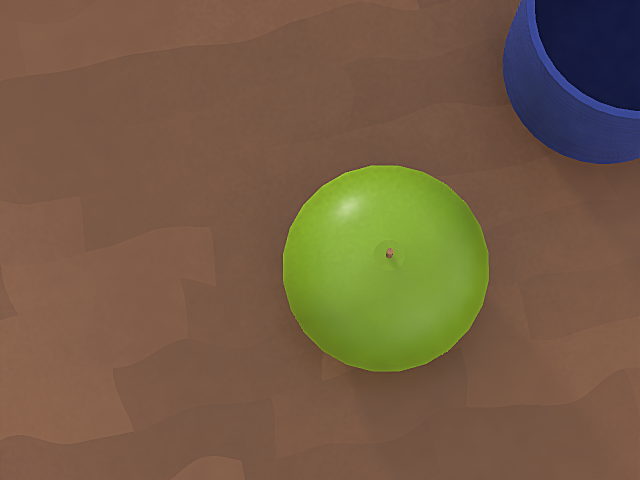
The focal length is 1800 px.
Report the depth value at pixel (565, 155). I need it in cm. 76.0 cm
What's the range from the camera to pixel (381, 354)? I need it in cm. 69.2 cm
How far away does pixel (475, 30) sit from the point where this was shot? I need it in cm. 76.9 cm
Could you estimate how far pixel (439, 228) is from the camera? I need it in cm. 68.5 cm
